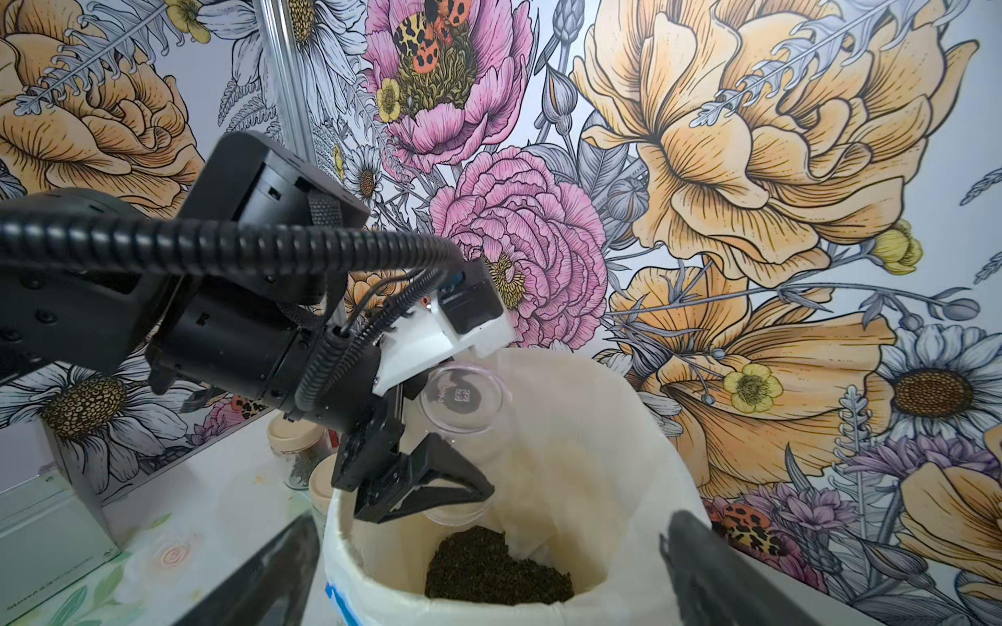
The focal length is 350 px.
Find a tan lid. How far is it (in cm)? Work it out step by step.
Pixel: (290, 435)
Edges: (267, 428), (314, 442)
Span in pixels = √((314 − 267)² + (442 − 428)²) = 49 px
True span ≈ 7.2 cm
Depth = focal length × true span ÷ span in pixels = 350 × 7.2 ÷ 49 = 51.4 cm
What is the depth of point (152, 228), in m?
0.079
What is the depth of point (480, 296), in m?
0.199
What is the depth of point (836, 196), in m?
0.345
